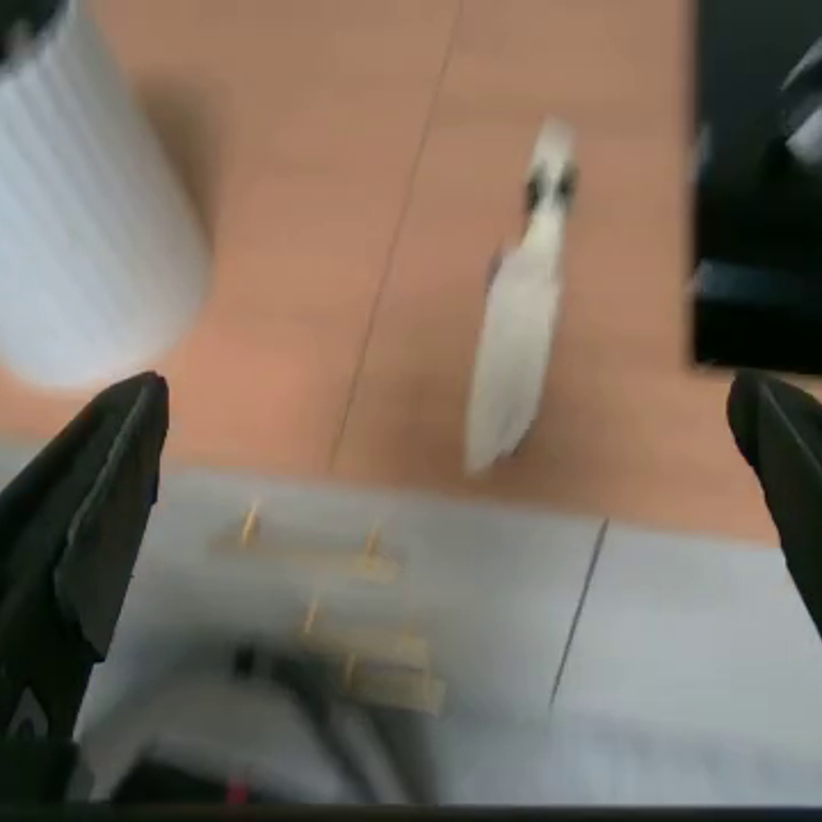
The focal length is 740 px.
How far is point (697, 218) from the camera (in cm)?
47.1
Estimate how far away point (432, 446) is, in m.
0.422
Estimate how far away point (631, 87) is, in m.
0.535
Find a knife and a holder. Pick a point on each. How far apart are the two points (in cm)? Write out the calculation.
Knife: at (517, 320), depth ≈ 43.6 cm
Holder: at (12, 195), depth ≈ 36.1 cm
Gap across the image ≈ 26.4 cm
Depth gap = 43.6 − 36.1 = 7.5 cm
Total distance = √(gap across the image² + depth gap²) = √(26.4² + 7.5²) = 27.4 cm
